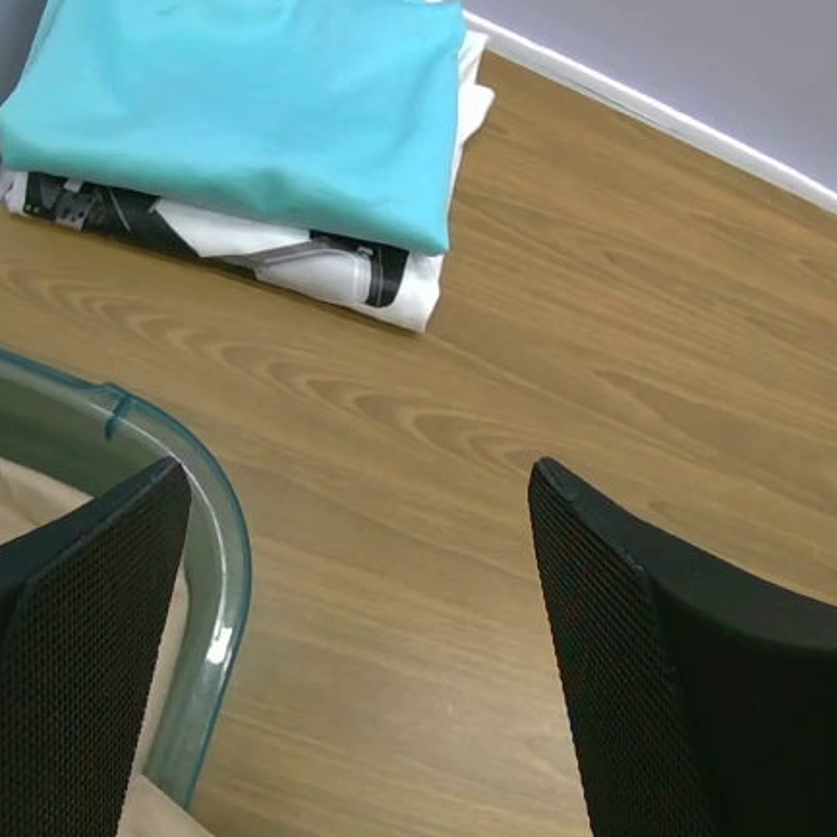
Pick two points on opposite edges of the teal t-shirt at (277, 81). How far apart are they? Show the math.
Actual size ~ 22.5 cm
Endpoints: (39, 31), (457, 119)
Size in the image = sqrt((457 - 39)**2 + (119 - 31)**2) = 427 px
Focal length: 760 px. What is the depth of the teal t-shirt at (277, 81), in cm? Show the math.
Distance = focal length * actual size / size in the image = 760 * 22.5 / 427 = 40.0 cm
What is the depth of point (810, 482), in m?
0.49
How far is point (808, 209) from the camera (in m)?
0.60
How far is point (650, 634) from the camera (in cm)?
8.3
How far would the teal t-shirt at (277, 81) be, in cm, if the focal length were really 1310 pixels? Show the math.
Distance = focal length * actual size / size in the image = 1310 * 22.5 / 427 = 69.0 cm
